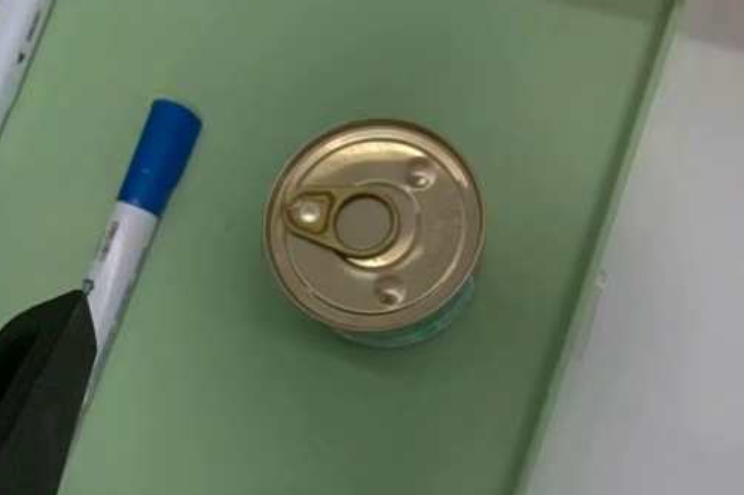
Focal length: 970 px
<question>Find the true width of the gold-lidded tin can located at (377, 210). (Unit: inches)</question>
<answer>I'd say 2.6 in.</answer>
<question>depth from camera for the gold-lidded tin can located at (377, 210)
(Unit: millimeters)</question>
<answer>Maybe 289 mm.</answer>
